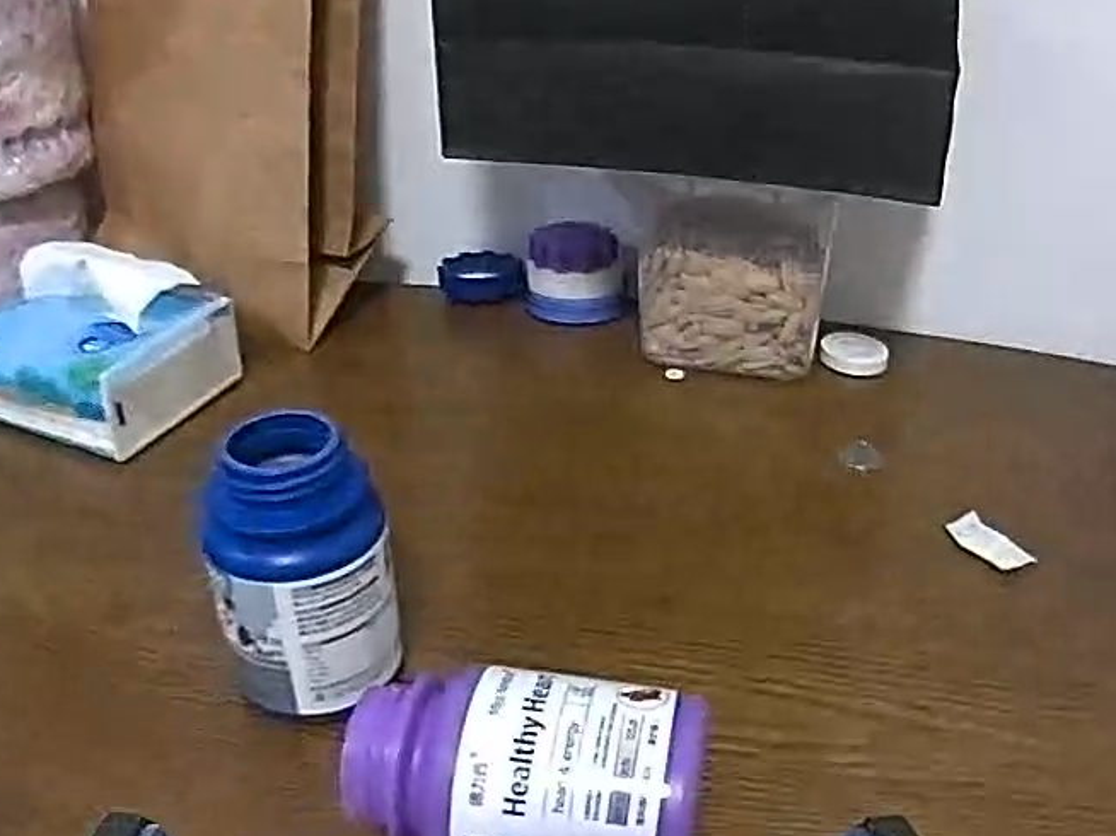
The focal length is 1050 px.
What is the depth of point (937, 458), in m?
0.491
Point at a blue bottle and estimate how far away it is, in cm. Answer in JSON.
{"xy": [299, 586], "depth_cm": 32.6}
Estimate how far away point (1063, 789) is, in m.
0.320
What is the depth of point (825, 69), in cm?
41.5
